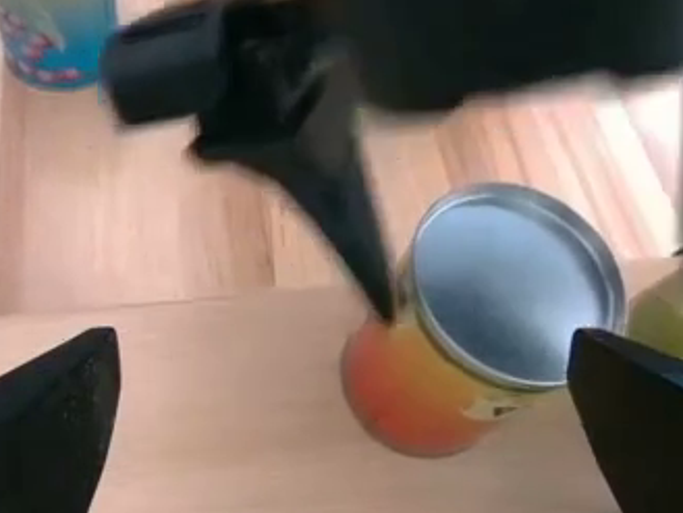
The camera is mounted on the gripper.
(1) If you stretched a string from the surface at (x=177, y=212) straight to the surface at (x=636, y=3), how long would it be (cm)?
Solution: Looks like 29.8cm.
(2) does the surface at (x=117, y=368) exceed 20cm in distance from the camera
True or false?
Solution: False
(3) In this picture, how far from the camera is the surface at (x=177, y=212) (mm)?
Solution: The depth is 353mm.
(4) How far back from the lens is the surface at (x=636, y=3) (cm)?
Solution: I'd say 8.1cm.
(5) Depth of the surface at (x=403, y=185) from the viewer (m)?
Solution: Somewhere near 0.392m.
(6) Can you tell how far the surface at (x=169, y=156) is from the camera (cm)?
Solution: Maybe 36.8cm.
